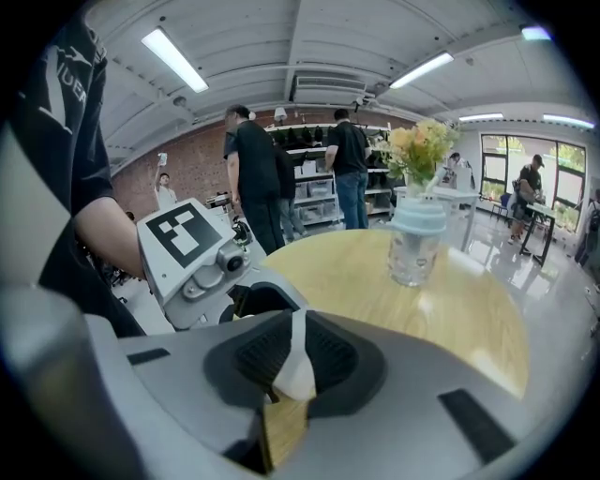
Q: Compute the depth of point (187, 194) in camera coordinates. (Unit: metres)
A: Around 2.532 m
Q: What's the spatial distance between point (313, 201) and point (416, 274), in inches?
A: Around 96.3 in
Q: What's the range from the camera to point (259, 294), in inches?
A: Around 6.2 in
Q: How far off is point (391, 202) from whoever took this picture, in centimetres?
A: Around 240.3 cm
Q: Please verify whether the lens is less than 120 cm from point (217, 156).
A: No
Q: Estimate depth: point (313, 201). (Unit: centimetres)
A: Around 252.6 cm
